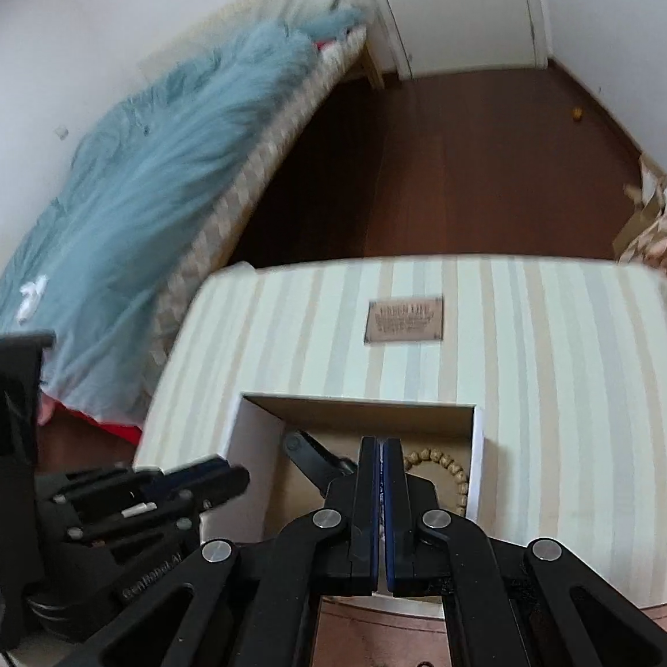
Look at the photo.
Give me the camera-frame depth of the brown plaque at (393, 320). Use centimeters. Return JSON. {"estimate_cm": 33.4}
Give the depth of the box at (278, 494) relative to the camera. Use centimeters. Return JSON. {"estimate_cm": 28.4}
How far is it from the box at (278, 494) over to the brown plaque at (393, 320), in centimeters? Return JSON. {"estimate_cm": 19.0}
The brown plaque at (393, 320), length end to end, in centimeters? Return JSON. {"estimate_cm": 7.3}
